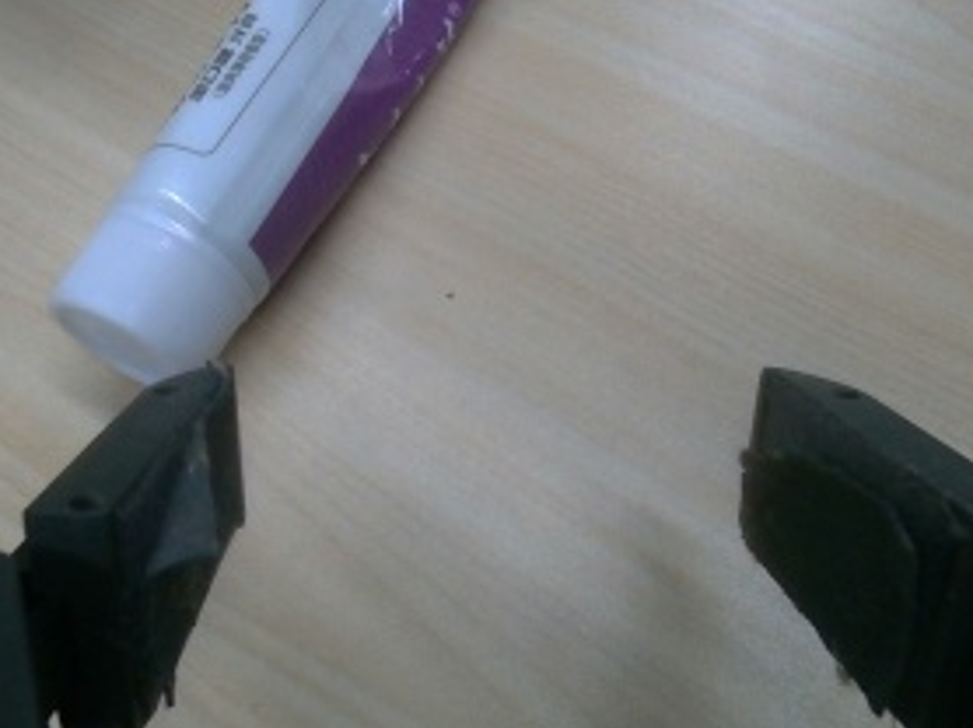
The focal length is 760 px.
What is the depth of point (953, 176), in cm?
15.9
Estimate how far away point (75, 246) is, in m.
0.155
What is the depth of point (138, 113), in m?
0.171
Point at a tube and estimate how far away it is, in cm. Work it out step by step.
Location: (334, 47)
Opposite edges: (198, 80), (348, 183)
Apparent size = sqrt((348 - 198)^2 + (183 - 80)^2) = 182 px
Real size: about 3.2 cm
Depth = focal length * real size / apparent size = 760 * 3.2 / 182 = 13.4 cm
